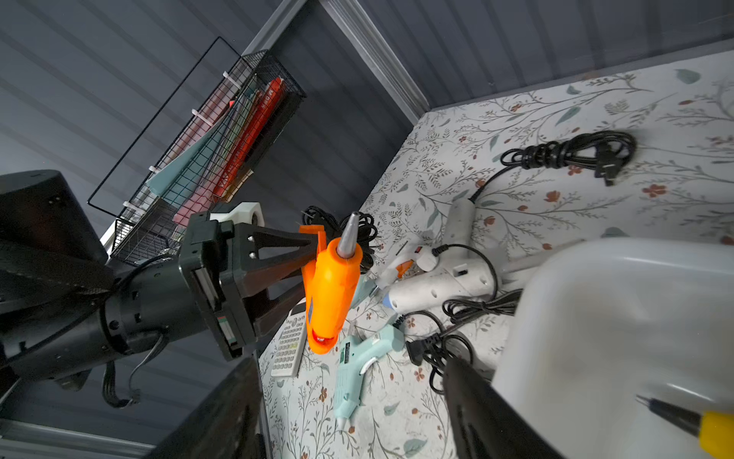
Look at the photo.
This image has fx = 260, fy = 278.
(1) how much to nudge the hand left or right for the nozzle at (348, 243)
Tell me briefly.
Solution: Close to 6 millimetres left.
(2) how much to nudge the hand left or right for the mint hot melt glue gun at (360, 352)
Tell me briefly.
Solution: Close to 5 millimetres right.
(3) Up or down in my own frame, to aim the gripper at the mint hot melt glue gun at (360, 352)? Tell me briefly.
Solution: Move down.
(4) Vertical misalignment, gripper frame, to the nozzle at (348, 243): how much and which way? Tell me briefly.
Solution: Go 11 millimetres up.
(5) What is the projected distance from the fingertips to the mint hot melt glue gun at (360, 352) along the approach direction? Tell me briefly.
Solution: Still 193 millimetres.
